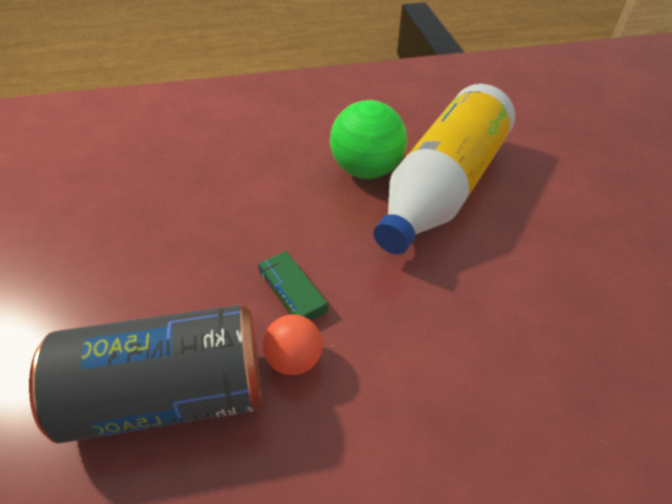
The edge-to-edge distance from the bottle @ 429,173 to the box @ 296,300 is 0.06 metres.
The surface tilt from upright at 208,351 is 71°.
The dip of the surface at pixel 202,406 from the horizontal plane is 78°.
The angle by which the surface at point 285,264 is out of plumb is 90°.
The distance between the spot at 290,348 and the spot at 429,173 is 0.18 metres.
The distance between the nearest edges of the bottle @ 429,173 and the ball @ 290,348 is 0.09 metres.
